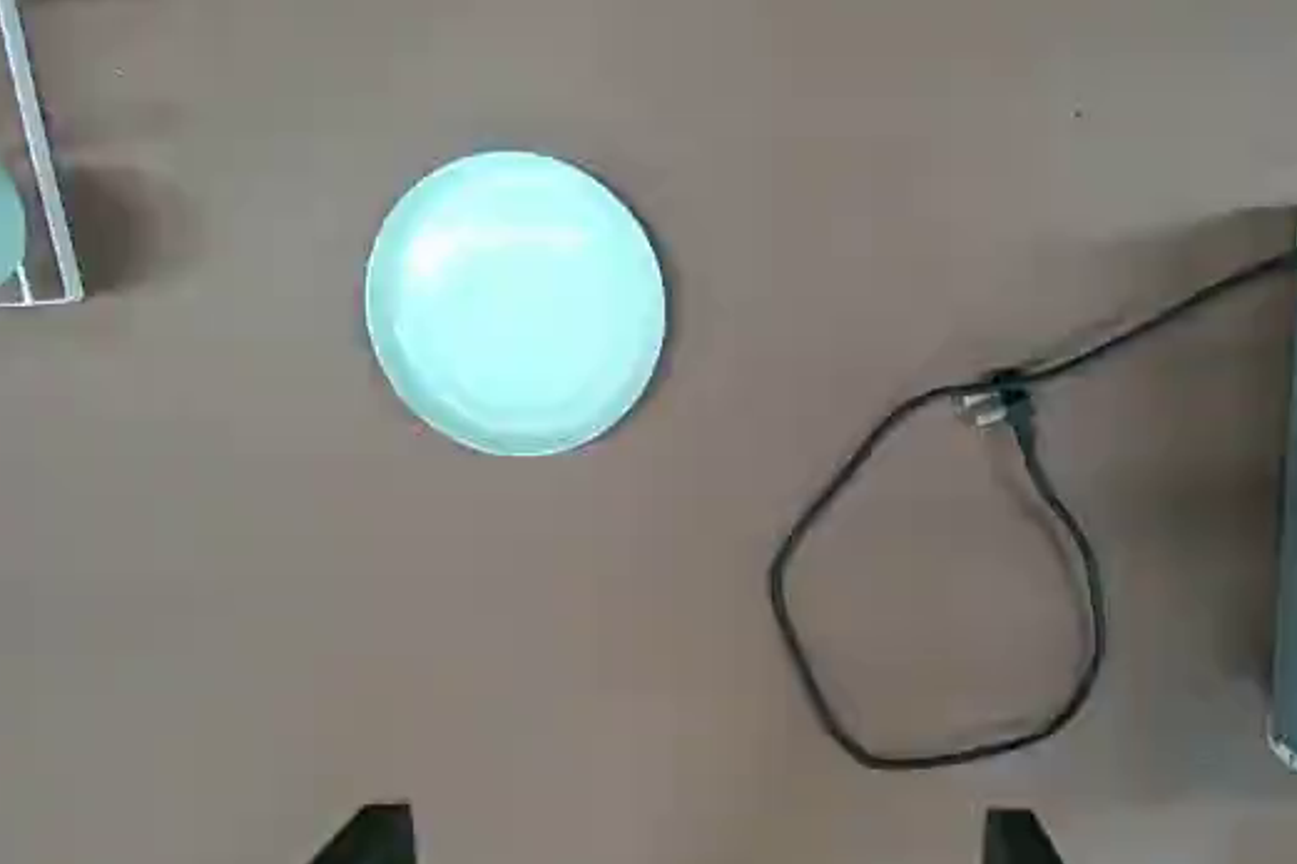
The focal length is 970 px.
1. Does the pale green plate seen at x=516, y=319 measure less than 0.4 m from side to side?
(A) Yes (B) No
A
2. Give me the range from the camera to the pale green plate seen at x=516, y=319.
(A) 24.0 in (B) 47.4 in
A
